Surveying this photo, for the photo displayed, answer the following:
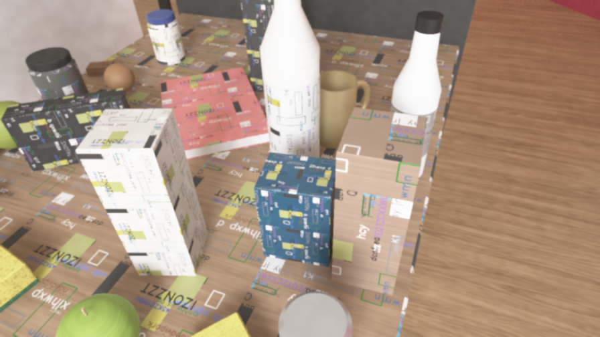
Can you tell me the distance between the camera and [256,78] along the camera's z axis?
776mm

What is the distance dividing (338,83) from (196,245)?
33.9 cm

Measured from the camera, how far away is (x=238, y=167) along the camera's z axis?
24.43 inches

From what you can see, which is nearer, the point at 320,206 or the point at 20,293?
the point at 320,206

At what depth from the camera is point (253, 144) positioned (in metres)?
0.662

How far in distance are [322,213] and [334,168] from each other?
5.2 cm

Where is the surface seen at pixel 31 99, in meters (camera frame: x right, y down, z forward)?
(-0.658, -0.168, 0.977)

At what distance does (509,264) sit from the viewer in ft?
4.835

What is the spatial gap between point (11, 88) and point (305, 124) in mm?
787

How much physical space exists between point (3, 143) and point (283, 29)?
1.653 feet

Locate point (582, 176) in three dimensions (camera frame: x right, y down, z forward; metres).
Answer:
(1.288, 0.035, 1.820)

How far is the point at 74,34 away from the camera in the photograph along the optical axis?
1.049 metres

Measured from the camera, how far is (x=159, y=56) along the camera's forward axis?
2.875 feet

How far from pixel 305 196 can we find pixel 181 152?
0.459 feet

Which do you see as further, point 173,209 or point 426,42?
point 426,42

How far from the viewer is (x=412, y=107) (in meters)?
0.506

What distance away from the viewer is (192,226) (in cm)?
45.9

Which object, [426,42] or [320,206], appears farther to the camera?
[426,42]

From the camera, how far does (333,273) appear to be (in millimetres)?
450

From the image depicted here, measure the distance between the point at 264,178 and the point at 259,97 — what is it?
384 mm

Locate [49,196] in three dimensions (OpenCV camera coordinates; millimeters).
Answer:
(-367, 41, 585)

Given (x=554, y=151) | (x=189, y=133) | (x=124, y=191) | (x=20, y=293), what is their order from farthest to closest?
(x=554, y=151), (x=189, y=133), (x=20, y=293), (x=124, y=191)

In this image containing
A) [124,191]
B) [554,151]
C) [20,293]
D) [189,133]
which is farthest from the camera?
[554,151]
